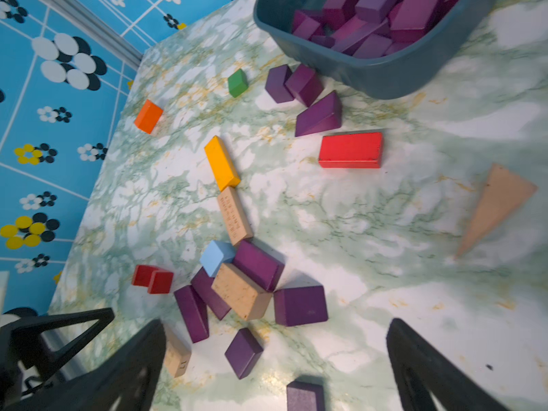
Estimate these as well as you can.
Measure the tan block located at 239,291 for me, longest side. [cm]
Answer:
6.3 cm
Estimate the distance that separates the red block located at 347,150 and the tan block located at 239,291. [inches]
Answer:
6.7 in
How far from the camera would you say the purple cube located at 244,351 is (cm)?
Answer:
22.9 cm
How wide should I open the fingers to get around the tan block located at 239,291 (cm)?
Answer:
3.3 cm
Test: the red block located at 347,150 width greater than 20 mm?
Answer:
yep
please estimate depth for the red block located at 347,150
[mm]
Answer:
229 mm
